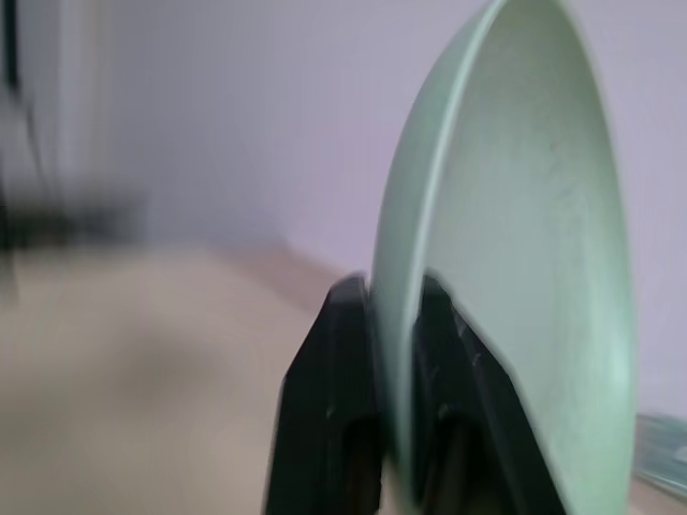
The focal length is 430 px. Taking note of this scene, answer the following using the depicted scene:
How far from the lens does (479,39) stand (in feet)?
0.267

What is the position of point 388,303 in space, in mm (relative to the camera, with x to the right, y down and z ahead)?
(8, 8, 69)

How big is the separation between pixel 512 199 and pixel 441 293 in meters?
0.096

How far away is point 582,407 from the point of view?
0.581 feet

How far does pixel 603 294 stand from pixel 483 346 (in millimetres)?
163

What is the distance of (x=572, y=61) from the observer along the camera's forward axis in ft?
0.473

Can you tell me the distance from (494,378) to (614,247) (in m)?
0.168

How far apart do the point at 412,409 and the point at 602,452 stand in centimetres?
15.9

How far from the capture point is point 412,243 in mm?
69

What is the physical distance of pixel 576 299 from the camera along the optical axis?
187 mm

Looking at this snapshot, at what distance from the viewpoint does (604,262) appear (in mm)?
193

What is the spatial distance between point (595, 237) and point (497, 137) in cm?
8.9

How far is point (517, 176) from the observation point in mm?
151

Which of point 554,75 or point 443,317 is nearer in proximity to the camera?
point 443,317

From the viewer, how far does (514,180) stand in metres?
0.151

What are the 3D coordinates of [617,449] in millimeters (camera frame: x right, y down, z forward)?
(120, 83, 180)

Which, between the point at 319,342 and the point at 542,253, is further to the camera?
the point at 542,253

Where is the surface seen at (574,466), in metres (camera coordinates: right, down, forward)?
(0.092, 0.081, 0.163)

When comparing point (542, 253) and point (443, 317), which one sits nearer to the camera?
point (443, 317)

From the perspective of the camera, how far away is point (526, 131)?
0.483 ft
